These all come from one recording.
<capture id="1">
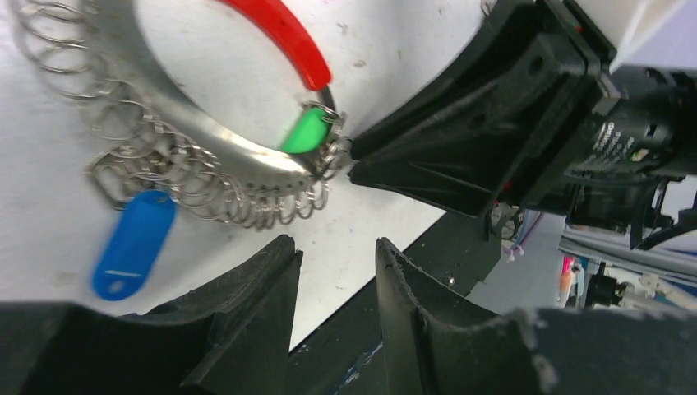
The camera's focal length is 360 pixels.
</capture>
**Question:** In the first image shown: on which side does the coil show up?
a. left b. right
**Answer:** a

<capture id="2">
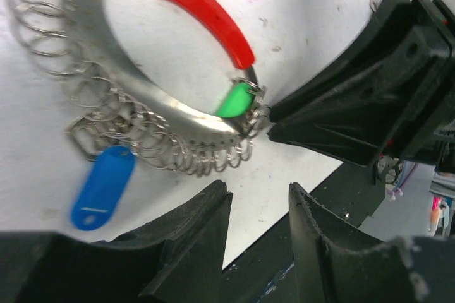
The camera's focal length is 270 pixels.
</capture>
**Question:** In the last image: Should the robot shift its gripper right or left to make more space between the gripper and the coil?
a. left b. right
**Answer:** b

